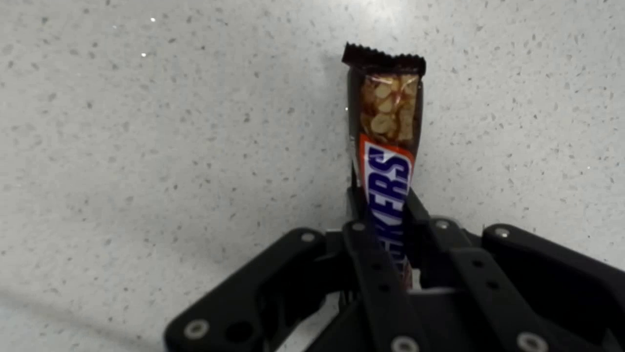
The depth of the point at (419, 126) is 14.4 cm.
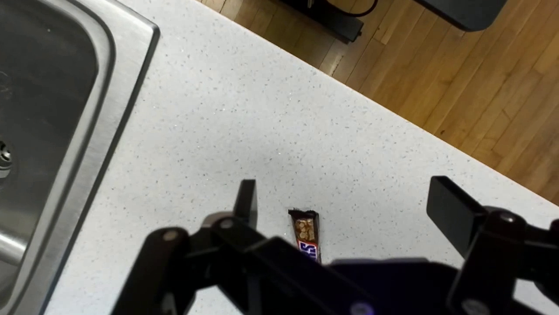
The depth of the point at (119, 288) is 41.4 cm.
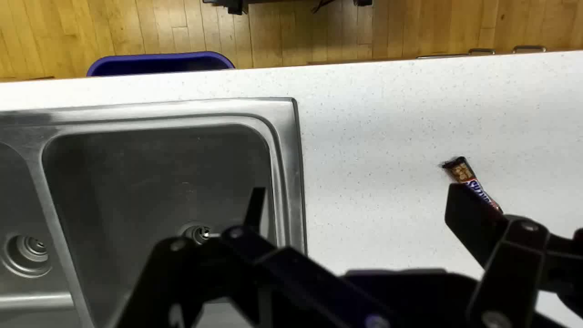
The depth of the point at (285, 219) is 54.7 cm.
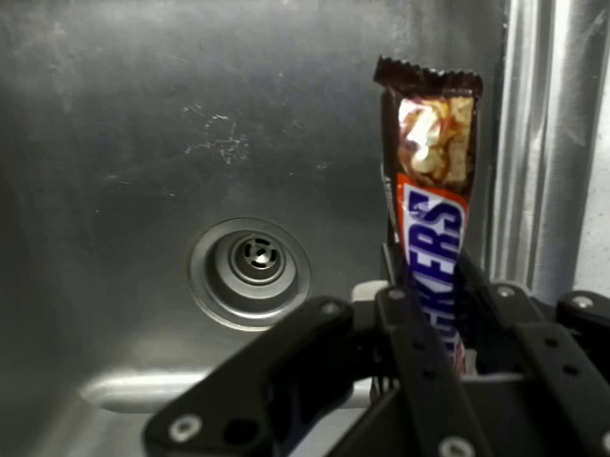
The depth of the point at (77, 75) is 37.7 cm.
